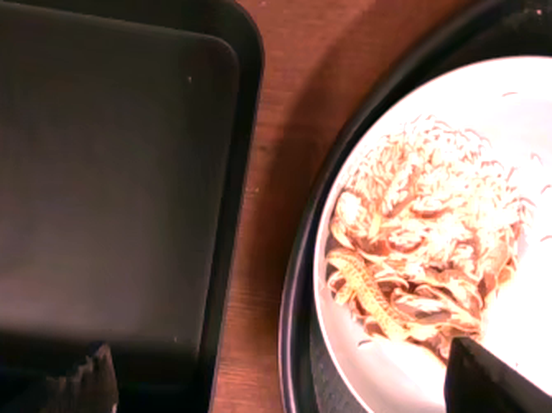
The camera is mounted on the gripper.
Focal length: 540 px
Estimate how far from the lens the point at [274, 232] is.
0.251 m
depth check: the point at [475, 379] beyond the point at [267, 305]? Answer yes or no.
no
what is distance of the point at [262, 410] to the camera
0.262 m
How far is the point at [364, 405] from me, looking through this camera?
0.244 m
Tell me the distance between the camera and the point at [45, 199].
0.245 m
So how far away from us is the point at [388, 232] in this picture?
0.238 m
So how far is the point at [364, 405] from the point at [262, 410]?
0.050 m
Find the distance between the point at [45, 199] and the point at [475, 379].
0.213 m
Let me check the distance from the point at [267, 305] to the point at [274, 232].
0.035 m
